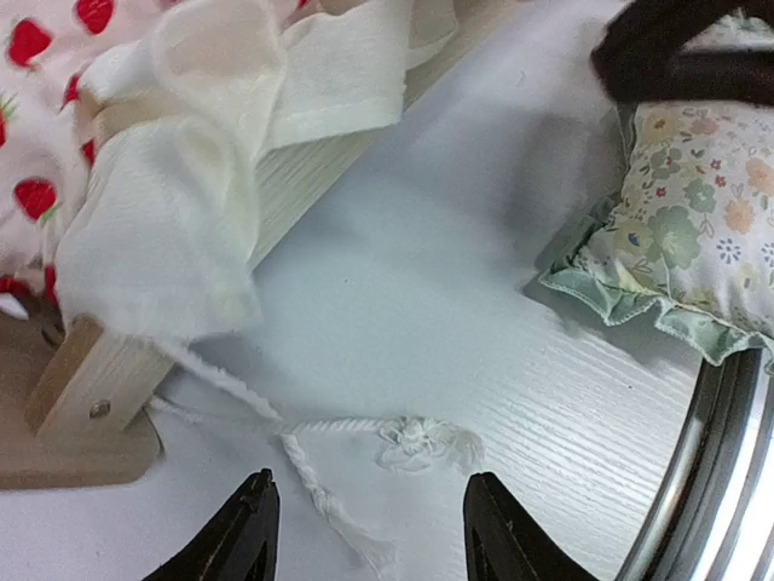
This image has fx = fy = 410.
Quick one: is the gripper right or left of the pillow at <703, 231> in the frame? Answer in JSON. Answer: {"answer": "left"}
which way should the gripper go, right or left, to give the metal rail at <714, 461> more room? Answer in JSON. Answer: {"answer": "left"}
With the pillow at <703, 231> as the fixed target, is the metal rail at <714, 461> moved down or up in the image? Answer in JSON. Answer: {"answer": "up"}
